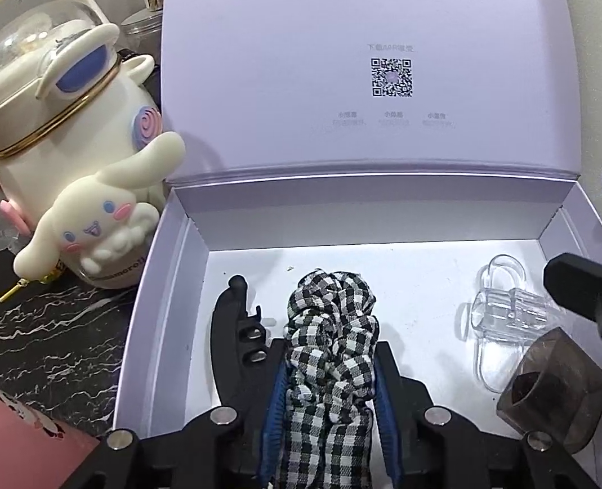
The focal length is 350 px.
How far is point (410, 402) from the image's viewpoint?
0.267 ft

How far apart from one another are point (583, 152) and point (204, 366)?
254 millimetres

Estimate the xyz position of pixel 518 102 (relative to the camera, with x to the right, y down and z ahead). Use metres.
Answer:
(0.107, -0.073, 0.138)

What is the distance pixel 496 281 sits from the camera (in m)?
0.17

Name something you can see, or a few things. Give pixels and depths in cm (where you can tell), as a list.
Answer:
- black-and-white checked scrunchie (328, 319): 10.9 cm
- clear plastic clip (502, 314)
- white cartoon-dog bottle (58, 151): 11.4 cm
- open lilac box (170, 309): 15.2 cm
- box lid (374, 21): 13.5 cm

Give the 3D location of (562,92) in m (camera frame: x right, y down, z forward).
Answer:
(0.137, -0.085, 0.133)

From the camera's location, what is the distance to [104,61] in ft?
0.36

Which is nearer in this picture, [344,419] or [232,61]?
[344,419]

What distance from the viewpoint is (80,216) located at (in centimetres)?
12.4

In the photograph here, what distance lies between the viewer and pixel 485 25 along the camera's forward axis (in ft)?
0.42

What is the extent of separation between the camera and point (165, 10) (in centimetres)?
13.9

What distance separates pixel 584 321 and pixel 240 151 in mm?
201

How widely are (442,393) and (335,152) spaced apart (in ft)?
0.41

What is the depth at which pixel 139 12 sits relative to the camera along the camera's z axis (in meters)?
0.27

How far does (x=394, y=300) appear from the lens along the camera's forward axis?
176 mm

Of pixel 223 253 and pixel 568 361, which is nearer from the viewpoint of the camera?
pixel 568 361

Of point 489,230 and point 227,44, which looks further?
point 489,230

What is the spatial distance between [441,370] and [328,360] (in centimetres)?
8.3
